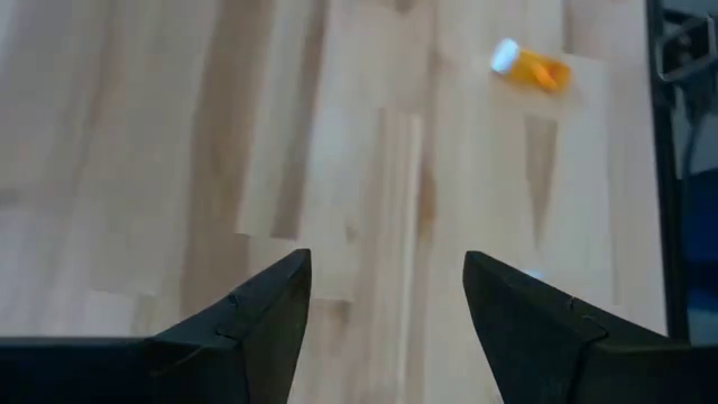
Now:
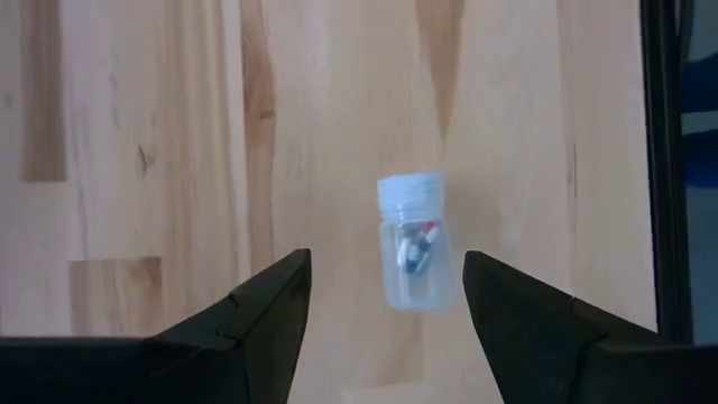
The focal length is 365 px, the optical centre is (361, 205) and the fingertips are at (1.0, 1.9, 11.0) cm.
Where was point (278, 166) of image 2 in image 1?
[434, 252]
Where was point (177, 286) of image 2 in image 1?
[359, 328]
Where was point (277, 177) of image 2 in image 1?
[432, 260]
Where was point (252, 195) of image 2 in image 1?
[416, 270]
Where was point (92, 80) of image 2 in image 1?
[324, 177]
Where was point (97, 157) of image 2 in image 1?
[319, 227]
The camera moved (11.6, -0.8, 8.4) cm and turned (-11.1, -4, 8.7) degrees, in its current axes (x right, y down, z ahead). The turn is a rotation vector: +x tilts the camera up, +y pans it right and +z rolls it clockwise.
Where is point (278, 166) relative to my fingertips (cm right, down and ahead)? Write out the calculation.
In image 1: (434, 252)
Lens distortion: small
Corrected for the turn = (434, 252) rotated by (11.1, 4, -8.7) degrees = (462, 168)
Disparity in x = 462 - 278 = 184 px
Pixels from centre = 462 - 361 = 101 px
Depth = (focal length * move right - pixels from centre * move ahead) / disparity = (365 * 11.6 - 101 * 8.4) / 184 = (4234 - 848.4) / 184 = 3385.6 / 184 = 18.4 cm
Right of the camera = (x - centre x) * depth / focal length = (278 - 361) * 18.4 / 365 = -4.2 cm
Down from the camera = (y - centre y) * depth / focal length = (166 - 205) * 18.4 / 365 = -2.0 cm
From the fingertips = (right, down, depth) - fingertips = (-4.2, -2.0, 18.4) - (1.0, 1.9, 11.0) = (-5.2, -3.9, 7.4) cm
Between the fingers? no
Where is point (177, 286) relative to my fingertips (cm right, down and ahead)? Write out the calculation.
In image 1: (359, 328)
Lens distortion: small
Corrected for the turn = (359, 328) rotated by (11.1, 4, -8.7) degrees = (397, 251)
Disparity in x = 397 - 177 = 220 px
Pixels from centre = 397 - 361 = 36 px
Depth = (focal length * move right - pixels from centre * move ahead) / disparity = (365 * 11.6 - 36 * 8.4) / 220 = (4234 - 302.4) / 220 = 3931.6 / 220 = 17.9 cm
Right of the camera = (x - centre x) * depth / focal length = (177 - 361) * 17.9 / 365 = -9.0 cm
Down from the camera = (y - centre y) * depth / focal length = (286 - 205) * 17.9 / 365 = 4.0 cm
From the fingertips = (right, down, depth) - fingertips = (-9.0, 4.0, 17.9) - (1.0, 1.9, 11.0) = (-10.0, 2.1, 6.9) cm
Between the fingers? no
